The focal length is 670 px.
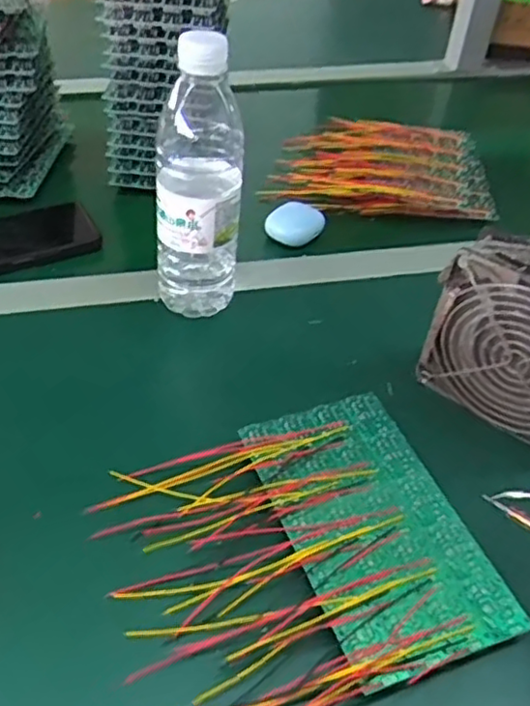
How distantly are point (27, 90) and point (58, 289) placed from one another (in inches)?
8.90

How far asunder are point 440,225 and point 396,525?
376 millimetres

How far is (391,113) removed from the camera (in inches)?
39.91

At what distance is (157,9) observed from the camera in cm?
55.8

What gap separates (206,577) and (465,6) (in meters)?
0.907

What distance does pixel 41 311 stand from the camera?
1.765 ft

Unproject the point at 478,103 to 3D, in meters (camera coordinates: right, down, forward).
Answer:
(0.330, -0.389, 1.054)

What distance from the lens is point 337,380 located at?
53.8 cm

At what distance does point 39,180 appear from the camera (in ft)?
2.221

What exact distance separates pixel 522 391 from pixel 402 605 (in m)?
0.171

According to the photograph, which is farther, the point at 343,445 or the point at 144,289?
the point at 144,289

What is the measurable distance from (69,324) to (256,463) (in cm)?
21.6

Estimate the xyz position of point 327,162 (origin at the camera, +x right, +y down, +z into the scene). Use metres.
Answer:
(0.066, -0.204, 0.714)

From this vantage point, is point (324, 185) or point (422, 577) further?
point (324, 185)

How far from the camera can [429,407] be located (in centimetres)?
51.9

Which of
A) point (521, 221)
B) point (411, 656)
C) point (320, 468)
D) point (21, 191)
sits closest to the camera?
point (411, 656)

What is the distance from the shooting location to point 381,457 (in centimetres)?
44.4

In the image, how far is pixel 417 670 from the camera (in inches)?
13.75

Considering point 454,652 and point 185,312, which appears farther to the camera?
point 185,312

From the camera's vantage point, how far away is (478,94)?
1.038 m

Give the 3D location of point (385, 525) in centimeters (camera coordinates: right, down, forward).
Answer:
(7.1, 10.3, 40.8)

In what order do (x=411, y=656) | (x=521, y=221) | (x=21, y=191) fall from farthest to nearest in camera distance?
(x=521, y=221) → (x=21, y=191) → (x=411, y=656)

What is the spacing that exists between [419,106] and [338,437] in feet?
2.346
